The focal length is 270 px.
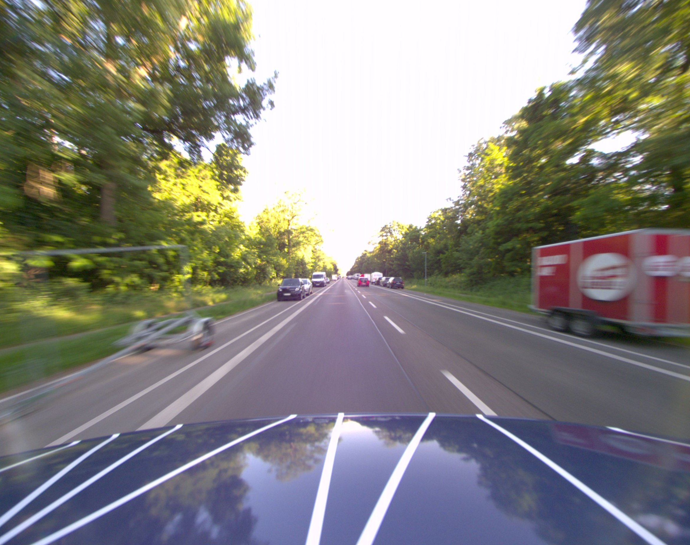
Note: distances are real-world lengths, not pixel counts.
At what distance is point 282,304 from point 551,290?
44.0 feet

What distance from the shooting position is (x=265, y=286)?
32.5 meters

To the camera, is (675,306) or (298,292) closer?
(675,306)

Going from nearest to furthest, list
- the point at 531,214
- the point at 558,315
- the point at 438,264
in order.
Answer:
1. the point at 558,315
2. the point at 531,214
3. the point at 438,264

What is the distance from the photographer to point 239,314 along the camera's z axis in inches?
511

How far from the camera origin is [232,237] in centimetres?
2538

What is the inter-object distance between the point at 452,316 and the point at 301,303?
29.8 feet

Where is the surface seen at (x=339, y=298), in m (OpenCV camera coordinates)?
(-0.45, 1.93, 19.93)

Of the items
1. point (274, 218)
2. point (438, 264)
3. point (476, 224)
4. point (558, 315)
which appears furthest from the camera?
point (274, 218)

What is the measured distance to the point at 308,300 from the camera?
60.9 ft

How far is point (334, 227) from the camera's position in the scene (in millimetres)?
59150

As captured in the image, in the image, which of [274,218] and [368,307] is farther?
[274,218]

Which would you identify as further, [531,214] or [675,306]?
[531,214]

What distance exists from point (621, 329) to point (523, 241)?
19.0 m

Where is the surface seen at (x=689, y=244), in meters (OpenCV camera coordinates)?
(7.25, -0.57, 5.82)

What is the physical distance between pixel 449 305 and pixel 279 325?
10.3 meters

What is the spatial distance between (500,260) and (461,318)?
743 inches

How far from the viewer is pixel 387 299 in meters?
19.0

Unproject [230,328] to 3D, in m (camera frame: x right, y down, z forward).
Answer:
(-4.06, 1.96, 9.35)

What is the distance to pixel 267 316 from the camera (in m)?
11.9

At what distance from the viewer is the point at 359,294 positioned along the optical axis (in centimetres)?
2335

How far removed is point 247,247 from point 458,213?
93.7 ft

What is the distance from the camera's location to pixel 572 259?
7.51 meters
